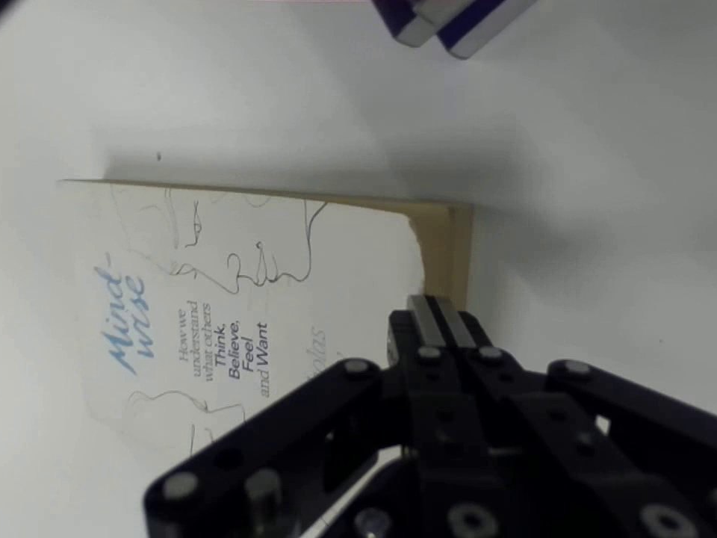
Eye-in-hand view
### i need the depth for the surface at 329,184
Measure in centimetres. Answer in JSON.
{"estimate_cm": 22.7}

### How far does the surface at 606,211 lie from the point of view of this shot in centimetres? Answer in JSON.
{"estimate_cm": 17.5}

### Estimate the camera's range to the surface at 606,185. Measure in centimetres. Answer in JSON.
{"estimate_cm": 17.3}

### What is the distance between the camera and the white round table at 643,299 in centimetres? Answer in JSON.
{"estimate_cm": 17.4}

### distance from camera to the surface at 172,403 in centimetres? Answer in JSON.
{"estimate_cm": 28.6}

